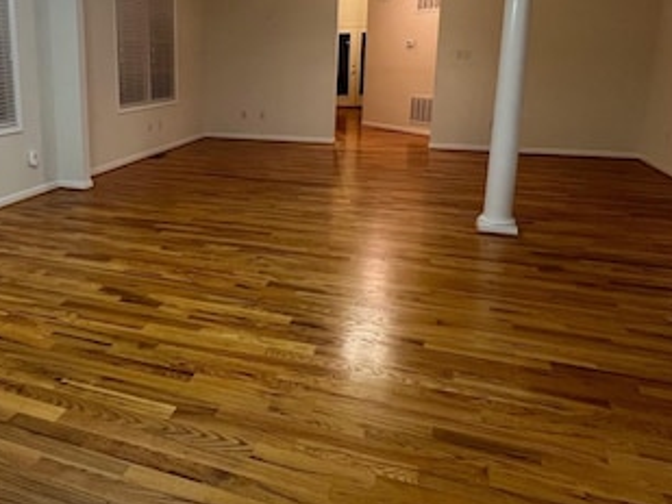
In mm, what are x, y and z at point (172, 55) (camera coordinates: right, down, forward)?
(-2290, -2774, 7163)

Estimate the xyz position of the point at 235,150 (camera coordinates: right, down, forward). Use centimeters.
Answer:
(-142, -142, 746)

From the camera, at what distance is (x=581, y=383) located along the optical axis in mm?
2640

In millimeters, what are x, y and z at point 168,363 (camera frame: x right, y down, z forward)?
(-736, 474, 2355)

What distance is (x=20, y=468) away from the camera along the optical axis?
169cm

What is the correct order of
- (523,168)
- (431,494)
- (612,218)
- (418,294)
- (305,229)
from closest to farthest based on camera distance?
(431,494) < (418,294) < (305,229) < (612,218) < (523,168)

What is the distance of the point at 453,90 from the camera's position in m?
8.06

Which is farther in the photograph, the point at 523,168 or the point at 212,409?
the point at 523,168

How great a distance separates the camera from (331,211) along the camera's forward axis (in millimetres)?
4823

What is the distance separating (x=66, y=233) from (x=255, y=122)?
514 cm

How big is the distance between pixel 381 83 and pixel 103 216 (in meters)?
6.52

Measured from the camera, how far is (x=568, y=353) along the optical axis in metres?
2.87

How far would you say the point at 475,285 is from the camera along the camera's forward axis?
3525 millimetres

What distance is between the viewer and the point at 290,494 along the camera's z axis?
5.90 ft

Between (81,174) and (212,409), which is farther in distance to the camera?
(81,174)

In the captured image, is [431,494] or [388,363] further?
[388,363]

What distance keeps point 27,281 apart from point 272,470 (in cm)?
199

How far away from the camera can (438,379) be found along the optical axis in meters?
2.52

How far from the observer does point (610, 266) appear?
404 centimetres

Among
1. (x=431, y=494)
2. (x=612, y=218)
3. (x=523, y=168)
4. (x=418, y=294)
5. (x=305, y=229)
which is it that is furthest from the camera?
(x=523, y=168)

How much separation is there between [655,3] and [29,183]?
294 inches

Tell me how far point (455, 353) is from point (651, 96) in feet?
20.6

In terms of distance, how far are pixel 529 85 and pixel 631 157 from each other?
4.86 ft
